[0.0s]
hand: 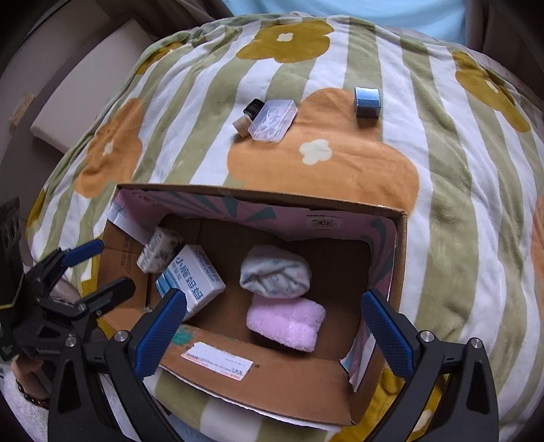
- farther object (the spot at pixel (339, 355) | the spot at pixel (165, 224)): The spot at pixel (165, 224).
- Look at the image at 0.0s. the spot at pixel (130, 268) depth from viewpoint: 0.247 metres.
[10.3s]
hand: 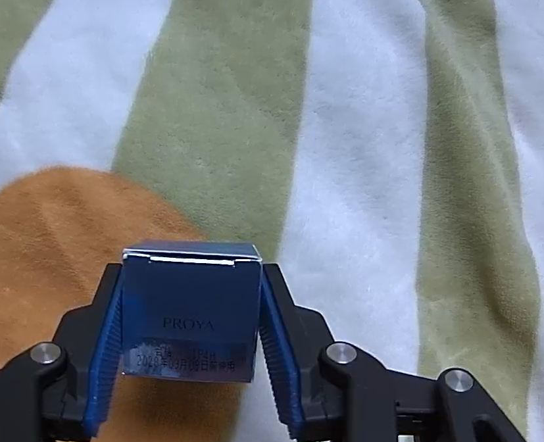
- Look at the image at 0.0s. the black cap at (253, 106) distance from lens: 0.264 metres.
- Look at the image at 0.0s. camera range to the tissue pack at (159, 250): 0.243 metres.
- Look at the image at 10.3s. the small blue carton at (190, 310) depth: 0.100 metres.
